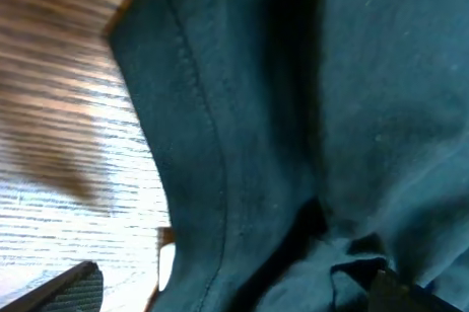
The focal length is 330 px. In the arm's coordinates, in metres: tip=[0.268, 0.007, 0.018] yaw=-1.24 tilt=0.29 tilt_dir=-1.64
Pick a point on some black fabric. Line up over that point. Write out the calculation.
Black fabric: at (346, 100)
Going straight down, the gripper lands at: (215, 217)
Error right in the image ≈ 0.042 m
Error up in the image ≈ 0.042 m
Image right, in the arm's axes = (cos(yaw), sin(yaw)) = (cos(-1.24), sin(-1.24)) = (0.325, -0.946)
Image up, in the arm's axes = (-sin(yaw), cos(yaw)) = (0.946, 0.325)
Move = error right * image right + error up * image up = 0.042 * (0.325, -0.946) + 0.042 * (0.946, 0.325) = (0.053, -0.026) m
Target = tip + move = (0.268, 0.007) + (0.053, -0.026) = (0.321, -0.019) m
Distance to move = sqrt(0.053^2 + (-0.026)^2) = 0.059 m
Lined up before the move (within 0.02 m)? 0.059 >= 0.02, so no
